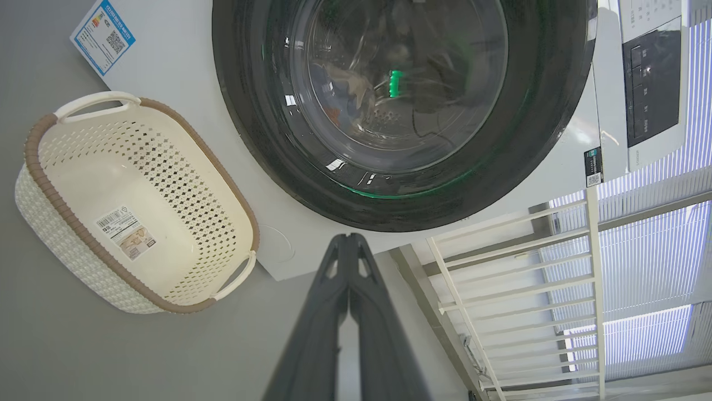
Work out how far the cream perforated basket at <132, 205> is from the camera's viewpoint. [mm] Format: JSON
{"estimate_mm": 430}

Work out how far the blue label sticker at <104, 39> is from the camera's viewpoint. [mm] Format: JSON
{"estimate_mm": 393}

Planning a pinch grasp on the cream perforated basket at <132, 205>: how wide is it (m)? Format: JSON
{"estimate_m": 0.28}

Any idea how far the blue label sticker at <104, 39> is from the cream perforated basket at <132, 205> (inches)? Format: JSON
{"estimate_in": 10}

